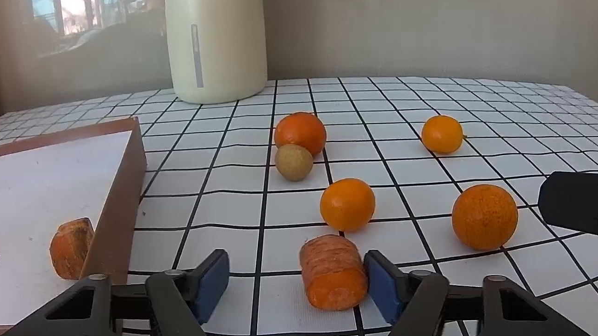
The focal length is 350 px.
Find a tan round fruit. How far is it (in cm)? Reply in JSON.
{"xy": [293, 160], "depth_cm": 24.2}
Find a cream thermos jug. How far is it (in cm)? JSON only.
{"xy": [216, 40], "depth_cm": 38.6}
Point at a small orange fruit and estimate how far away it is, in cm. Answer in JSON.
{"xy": [483, 214], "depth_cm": 16.4}
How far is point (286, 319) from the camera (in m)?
0.15
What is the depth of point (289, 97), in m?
0.43
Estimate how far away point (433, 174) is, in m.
0.25
